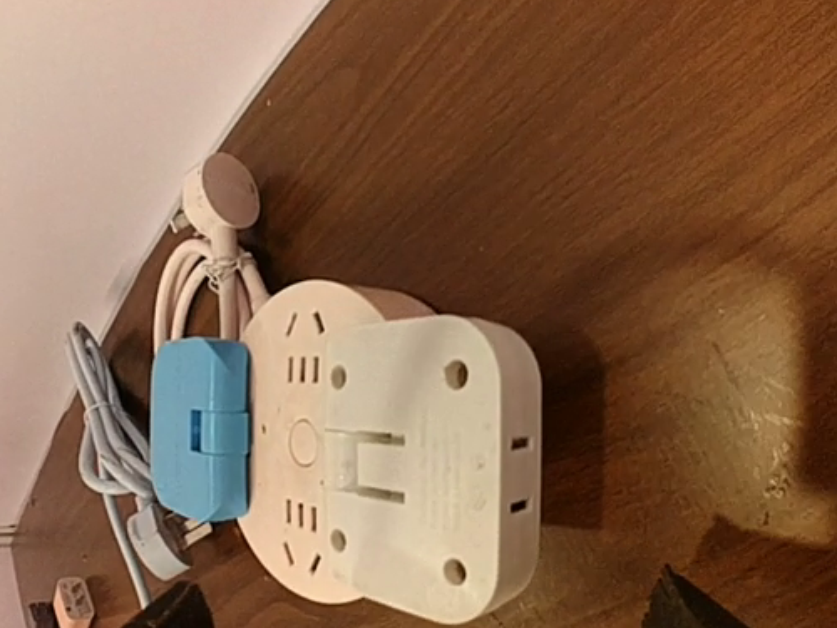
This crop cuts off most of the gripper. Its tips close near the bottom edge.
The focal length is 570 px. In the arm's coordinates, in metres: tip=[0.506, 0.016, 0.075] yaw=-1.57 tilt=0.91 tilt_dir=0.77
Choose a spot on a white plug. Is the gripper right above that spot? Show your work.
White plug: pixel (429, 461)
Where the gripper would land: (474, 602)
Gap right in the picture ≈ -0.011 m
Gap up in the picture ≈ 0.029 m
Picture right, in the arm's axes = (cos(yaw), sin(yaw)) = (cos(-1.57), sin(-1.57)) = (0.001, -1.000)
Picture up, in the arm's axes = (-sin(yaw), cos(yaw)) = (1.000, 0.001)
Move = gap right * picture right + gap up * picture up = -0.011 * (0.001, -1.000) + 0.029 * (1.000, 0.001) = (0.029, 0.011) m
New position = tip + move = (0.506, 0.016) + (0.029, 0.011) = (0.535, 0.027) m
Distance to move = sqrt(0.029^2 + 0.011^2) = 0.031 m
Lined up (within 0.02 m)? 0.031 >= 0.02, so no
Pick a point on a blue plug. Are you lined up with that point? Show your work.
Blue plug: pixel (196, 427)
Where the gripper would land: (474, 602)
Gap right in the picture ≈ -0.118 m
Gap up in the picture ≈ 0.034 m
Picture right, in the arm's axes = (cos(yaw), sin(yaw)) = (cos(-1.57), sin(-1.57)) = (0.001, -1.000)
Picture up, in the arm's axes = (-sin(yaw), cos(yaw)) = (1.000, 0.001)
Move = gap right * picture right + gap up * picture up = -0.118 * (0.001, -1.000) + 0.034 * (1.000, 0.001) = (0.034, 0.118) m
New position = tip + move = (0.506, 0.016) + (0.034, 0.118) = (0.540, 0.134) m
Distance to move = sqrt(0.034^2 + 0.118^2) = 0.123 m
Lined up (within 0.02 m)? 0.123 >= 0.02, so no
